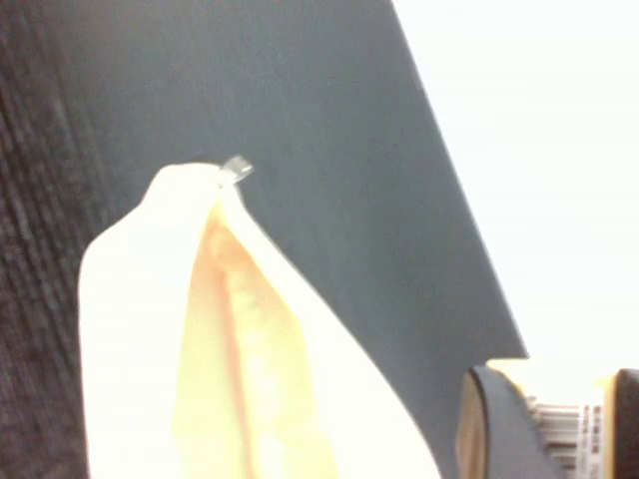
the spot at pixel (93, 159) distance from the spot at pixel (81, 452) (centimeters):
10.9
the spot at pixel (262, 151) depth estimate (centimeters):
26.0
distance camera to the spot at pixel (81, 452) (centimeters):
21.5
